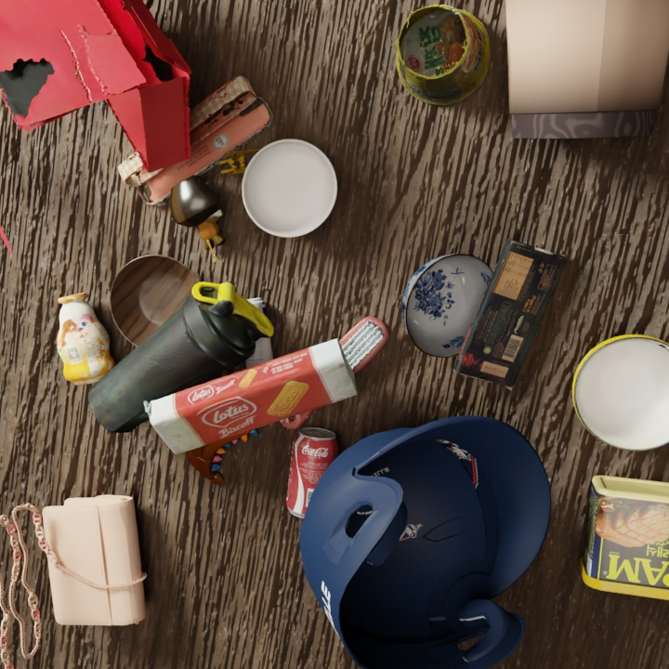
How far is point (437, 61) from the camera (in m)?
0.806
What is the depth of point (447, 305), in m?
0.891
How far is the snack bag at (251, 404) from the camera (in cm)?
93.5
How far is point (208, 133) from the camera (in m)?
0.941
